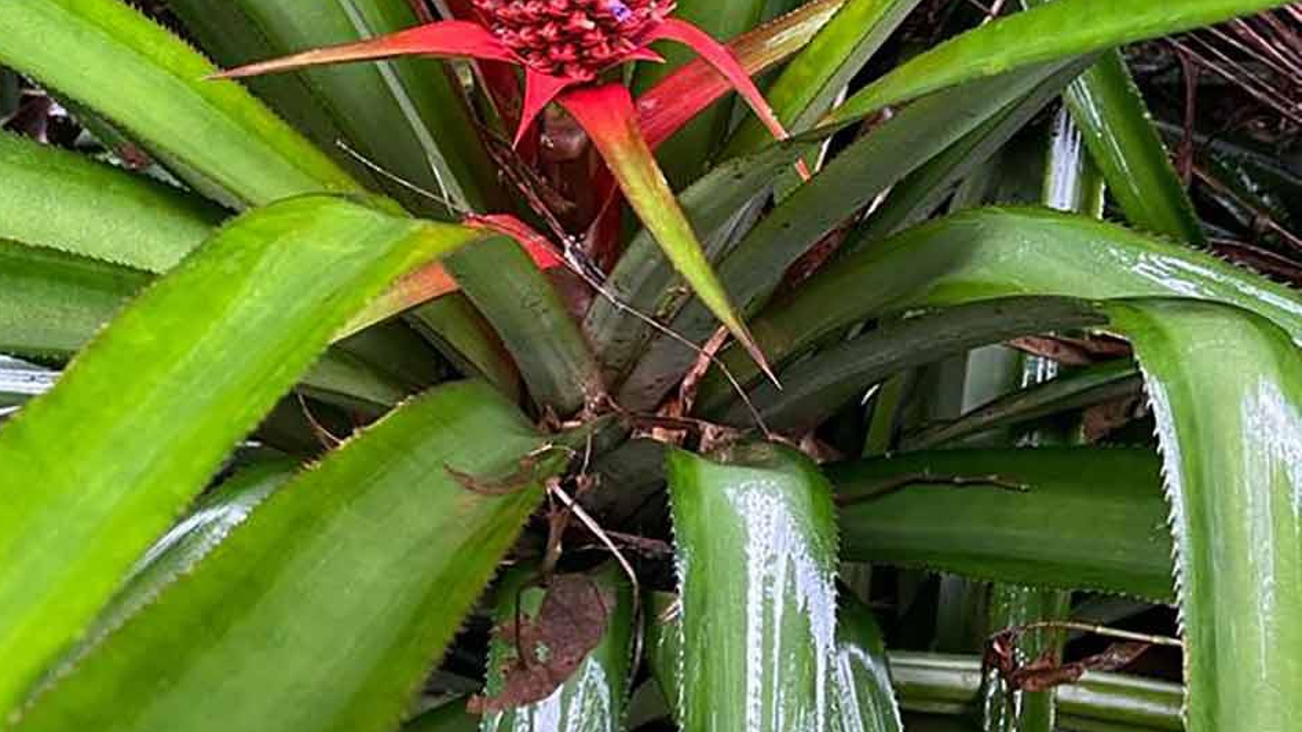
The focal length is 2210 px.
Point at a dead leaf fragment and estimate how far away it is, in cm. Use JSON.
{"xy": [549, 643], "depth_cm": 69.7}
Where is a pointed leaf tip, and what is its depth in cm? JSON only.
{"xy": [655, 200], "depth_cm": 57.6}
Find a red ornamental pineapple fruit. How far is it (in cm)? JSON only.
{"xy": [575, 15], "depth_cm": 62.1}
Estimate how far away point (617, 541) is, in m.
0.72
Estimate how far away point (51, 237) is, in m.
0.64
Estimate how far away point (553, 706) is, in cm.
68.5
